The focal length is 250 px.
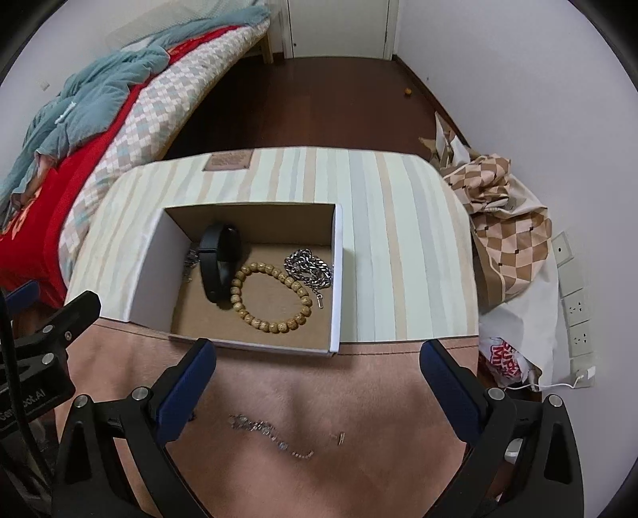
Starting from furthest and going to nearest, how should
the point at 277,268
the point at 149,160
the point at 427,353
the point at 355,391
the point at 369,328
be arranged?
1. the point at 149,160
2. the point at 277,268
3. the point at 369,328
4. the point at 355,391
5. the point at 427,353

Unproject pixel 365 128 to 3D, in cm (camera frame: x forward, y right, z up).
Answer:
(102.8, 23.2, 68.7)

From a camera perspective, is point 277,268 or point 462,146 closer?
point 277,268

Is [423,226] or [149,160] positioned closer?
[423,226]

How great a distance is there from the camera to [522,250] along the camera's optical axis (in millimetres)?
480

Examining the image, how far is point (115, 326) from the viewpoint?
22.8 cm

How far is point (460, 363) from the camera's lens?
0.210 metres

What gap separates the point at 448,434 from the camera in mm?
180

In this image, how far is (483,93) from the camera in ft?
2.112

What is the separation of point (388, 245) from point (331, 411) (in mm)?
180

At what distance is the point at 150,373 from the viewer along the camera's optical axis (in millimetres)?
209

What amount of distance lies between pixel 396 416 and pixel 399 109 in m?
1.452

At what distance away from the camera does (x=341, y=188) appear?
294mm

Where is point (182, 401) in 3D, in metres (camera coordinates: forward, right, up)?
(0.069, -0.048, -0.046)

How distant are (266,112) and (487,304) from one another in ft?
4.356

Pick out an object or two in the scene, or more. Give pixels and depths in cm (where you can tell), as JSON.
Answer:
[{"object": "thin silver bracelet", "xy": [271, 432]}, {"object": "white bag", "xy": [532, 324]}, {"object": "black wristband", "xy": [217, 262], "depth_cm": 21.0}, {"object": "thick silver chain", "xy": [309, 269]}, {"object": "thin silver chain", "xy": [191, 259]}, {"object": "wooden bead bracelet", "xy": [271, 297]}]

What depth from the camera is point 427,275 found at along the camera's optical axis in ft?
0.807

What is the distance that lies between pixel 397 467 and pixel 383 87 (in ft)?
5.872
